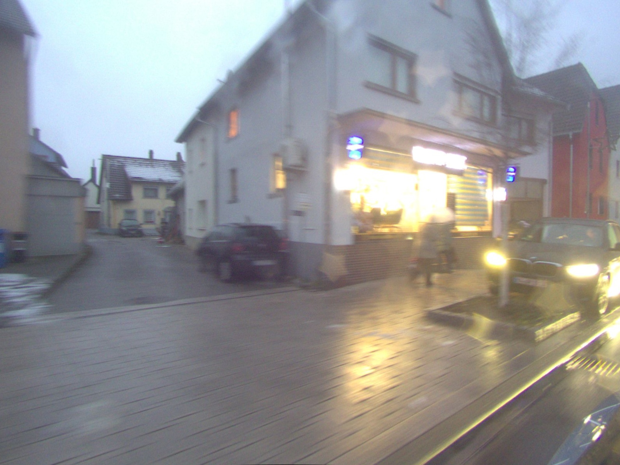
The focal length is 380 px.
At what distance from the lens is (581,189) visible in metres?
21.8

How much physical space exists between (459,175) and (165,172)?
112 feet

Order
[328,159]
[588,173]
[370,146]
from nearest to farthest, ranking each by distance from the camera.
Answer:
[328,159] < [370,146] < [588,173]

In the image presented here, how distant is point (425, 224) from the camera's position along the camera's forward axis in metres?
9.21

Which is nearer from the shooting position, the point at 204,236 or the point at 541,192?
the point at 204,236

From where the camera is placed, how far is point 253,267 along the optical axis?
30.5 ft

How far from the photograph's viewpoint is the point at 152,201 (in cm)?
3746

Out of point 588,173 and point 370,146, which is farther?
point 588,173

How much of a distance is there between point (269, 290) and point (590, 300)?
585cm

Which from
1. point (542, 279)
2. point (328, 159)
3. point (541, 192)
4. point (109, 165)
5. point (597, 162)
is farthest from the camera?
point (109, 165)

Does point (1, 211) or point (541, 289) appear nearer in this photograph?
point (541, 289)

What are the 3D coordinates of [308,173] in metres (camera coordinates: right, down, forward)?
(-0.05, -1.49, 10.00)

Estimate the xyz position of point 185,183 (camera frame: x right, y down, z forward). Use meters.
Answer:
(-7.77, -2.95, 23.45)

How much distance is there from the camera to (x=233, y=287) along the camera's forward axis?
8511mm

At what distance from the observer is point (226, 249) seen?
915cm

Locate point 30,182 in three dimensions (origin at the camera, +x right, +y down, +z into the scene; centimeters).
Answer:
(-998, -171, 1315)

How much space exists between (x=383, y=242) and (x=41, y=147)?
123ft

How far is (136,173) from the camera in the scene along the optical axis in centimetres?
3762

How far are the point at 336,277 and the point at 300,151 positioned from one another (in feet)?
10.5

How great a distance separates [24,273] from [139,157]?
1360 inches

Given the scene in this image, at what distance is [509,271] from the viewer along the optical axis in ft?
24.1

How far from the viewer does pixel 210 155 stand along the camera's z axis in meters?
17.5

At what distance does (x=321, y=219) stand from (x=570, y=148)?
1949cm
